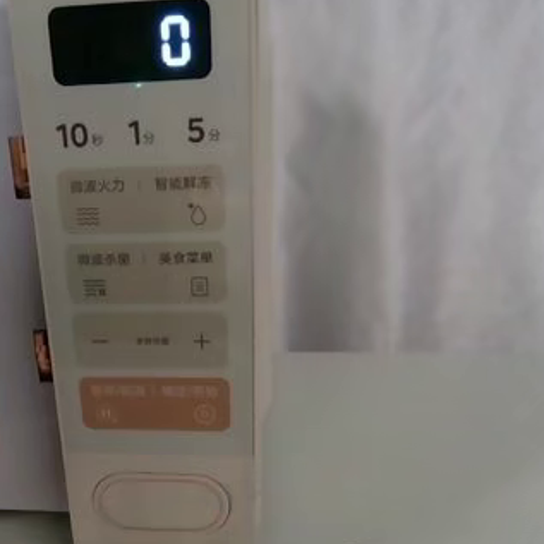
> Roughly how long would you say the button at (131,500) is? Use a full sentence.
The overall length of the button at (131,500) works out to 5.7 centimetres.
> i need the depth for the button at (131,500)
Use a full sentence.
Judging by eye, the button at (131,500) is 28.5 centimetres from the camera.
